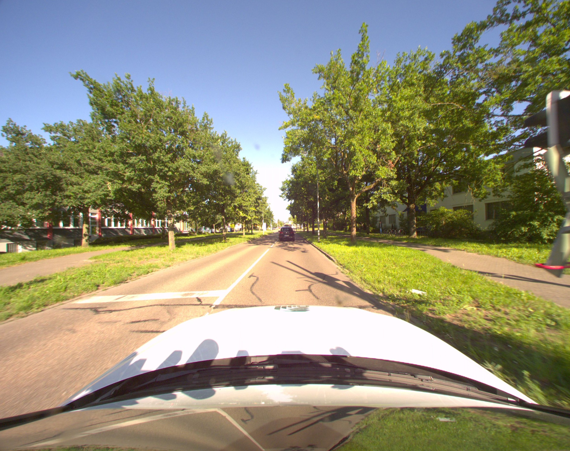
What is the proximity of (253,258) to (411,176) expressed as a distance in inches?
724

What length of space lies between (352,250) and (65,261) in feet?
51.0

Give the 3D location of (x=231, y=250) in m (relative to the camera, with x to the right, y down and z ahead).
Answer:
(-4.56, 2.00, 16.86)

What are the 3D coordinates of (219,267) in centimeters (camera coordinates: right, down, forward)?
(-277, 170, 850)

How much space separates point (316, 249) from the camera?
15.8 meters

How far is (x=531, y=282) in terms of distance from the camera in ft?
17.6

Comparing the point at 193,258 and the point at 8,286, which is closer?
the point at 8,286

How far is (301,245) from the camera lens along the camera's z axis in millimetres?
18979

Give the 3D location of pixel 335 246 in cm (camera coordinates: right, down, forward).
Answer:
(328, 157, 1511)

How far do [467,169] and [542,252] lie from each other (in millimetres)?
20028

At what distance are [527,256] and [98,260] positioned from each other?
1964 centimetres

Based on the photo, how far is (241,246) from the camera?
19.6m

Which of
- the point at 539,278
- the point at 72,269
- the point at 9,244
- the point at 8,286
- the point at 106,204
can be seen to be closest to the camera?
the point at 539,278

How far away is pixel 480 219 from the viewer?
22.5 metres

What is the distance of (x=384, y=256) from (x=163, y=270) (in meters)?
9.28

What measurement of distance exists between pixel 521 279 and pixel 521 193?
43.8 ft

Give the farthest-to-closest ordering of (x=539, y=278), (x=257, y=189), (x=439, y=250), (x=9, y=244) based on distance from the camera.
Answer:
(x=257, y=189) > (x=9, y=244) > (x=439, y=250) > (x=539, y=278)

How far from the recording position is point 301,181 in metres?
21.6

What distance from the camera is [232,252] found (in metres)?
14.9

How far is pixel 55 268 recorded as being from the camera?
931 cm

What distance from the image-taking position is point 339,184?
26.3 m

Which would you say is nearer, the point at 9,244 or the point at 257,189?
the point at 9,244
